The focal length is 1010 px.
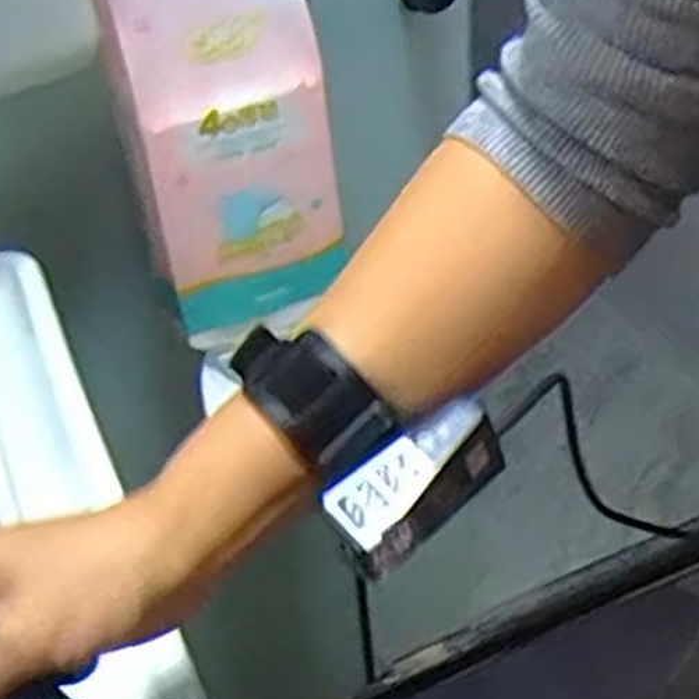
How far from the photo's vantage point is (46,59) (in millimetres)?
601

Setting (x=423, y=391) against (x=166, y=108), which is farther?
(x=166, y=108)

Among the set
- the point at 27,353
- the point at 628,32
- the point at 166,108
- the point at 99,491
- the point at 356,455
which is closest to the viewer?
the point at 628,32

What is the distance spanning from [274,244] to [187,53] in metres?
0.142

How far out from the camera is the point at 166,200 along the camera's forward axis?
0.669 meters

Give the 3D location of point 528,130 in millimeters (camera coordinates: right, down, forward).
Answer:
(65, -80, 373)

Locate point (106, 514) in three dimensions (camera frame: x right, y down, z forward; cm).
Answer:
(-8.6, 5.8, 35.9)

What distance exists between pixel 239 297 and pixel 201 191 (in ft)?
0.271

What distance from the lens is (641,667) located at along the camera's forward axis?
1.265 m

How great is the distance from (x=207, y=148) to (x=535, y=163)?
13.37 inches

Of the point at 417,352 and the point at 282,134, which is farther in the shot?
the point at 282,134

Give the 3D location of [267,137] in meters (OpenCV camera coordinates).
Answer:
(-0.055, -0.140, 0.678)

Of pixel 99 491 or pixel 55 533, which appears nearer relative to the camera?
pixel 55 533

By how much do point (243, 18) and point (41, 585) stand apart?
0.437 meters

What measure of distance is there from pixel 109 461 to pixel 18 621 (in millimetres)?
480

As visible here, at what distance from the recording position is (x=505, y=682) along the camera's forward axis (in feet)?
4.224

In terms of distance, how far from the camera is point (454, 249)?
0.373 m

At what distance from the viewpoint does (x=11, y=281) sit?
0.685m

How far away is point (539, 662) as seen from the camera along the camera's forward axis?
4.271ft

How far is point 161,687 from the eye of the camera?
43.7 cm

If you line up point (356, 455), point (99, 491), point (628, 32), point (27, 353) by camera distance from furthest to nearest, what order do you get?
point (99, 491)
point (27, 353)
point (356, 455)
point (628, 32)

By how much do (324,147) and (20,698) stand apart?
0.451 m

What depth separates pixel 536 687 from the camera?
1.279m
